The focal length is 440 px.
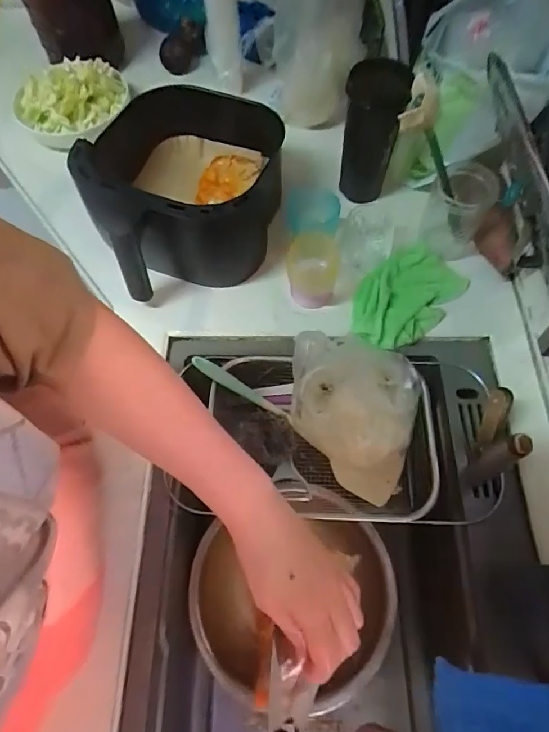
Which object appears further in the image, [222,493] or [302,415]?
[302,415]

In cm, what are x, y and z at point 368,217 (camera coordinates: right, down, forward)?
(13.9, -22.1, 65.4)

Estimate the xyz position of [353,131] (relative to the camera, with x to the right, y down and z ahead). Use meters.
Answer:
(0.111, -0.329, 0.616)

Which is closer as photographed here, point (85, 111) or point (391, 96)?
point (391, 96)

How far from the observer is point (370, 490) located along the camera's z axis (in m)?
0.581

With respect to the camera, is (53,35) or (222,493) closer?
(222,493)

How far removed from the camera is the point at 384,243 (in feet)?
2.045

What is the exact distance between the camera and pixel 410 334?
0.601 meters

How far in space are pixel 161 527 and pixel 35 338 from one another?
1.051 feet

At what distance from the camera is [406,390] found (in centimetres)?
56.3

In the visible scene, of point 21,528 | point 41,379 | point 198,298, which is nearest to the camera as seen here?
point 21,528

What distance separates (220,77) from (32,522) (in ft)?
2.641

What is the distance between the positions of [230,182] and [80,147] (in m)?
0.213

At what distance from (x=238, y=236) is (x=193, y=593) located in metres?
0.477

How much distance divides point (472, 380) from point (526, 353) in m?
0.084

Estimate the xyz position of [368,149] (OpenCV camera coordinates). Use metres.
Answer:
(0.135, -0.310, 0.628)

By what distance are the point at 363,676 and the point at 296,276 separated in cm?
53.5

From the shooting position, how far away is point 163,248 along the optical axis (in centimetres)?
59.9

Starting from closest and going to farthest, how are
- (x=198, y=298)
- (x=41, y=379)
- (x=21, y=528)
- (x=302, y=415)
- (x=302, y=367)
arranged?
(x=21, y=528) → (x=41, y=379) → (x=302, y=367) → (x=302, y=415) → (x=198, y=298)

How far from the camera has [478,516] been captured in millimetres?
517

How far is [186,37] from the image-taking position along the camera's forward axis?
866 mm

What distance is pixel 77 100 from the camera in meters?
0.765

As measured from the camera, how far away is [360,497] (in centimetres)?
57.2
